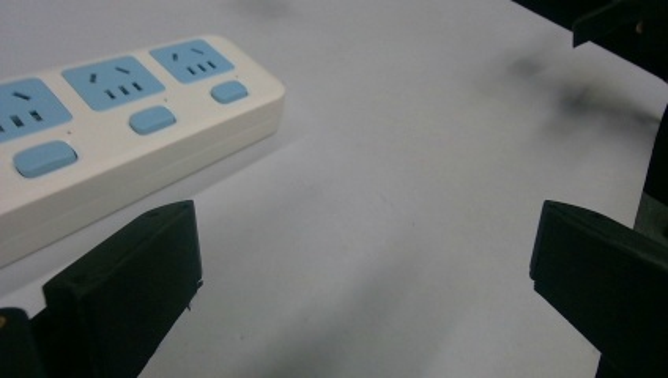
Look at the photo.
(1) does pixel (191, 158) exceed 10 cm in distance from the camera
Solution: Yes
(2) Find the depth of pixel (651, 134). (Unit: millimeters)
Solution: Around 344 mm
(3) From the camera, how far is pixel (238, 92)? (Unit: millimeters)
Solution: Around 179 mm
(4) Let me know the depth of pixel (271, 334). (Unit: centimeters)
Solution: Around 13.9 cm
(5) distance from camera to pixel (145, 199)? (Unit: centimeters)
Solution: Around 16.1 cm
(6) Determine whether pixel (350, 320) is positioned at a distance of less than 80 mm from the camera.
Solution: No
